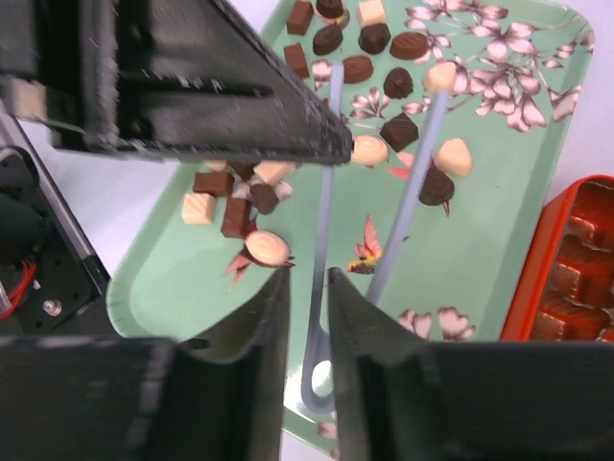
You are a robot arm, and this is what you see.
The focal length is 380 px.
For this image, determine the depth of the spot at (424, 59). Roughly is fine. The depth of the spot at (424, 59) is 37 cm.
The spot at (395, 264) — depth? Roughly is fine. In camera coordinates, the spot at (395, 264) has a depth of 31 cm.
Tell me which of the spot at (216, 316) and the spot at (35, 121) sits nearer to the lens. Of the spot at (216, 316) and the spot at (35, 121), nearest the camera position is the spot at (35, 121).
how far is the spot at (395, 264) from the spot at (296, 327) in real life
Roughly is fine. A string stretched from the spot at (296, 327) to the spot at (395, 264) would measure 10 cm.
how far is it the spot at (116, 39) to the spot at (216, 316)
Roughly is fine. The real-world distance between the spot at (116, 39) and the spot at (216, 316) is approximately 24 cm.
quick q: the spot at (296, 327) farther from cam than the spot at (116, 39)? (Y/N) Y
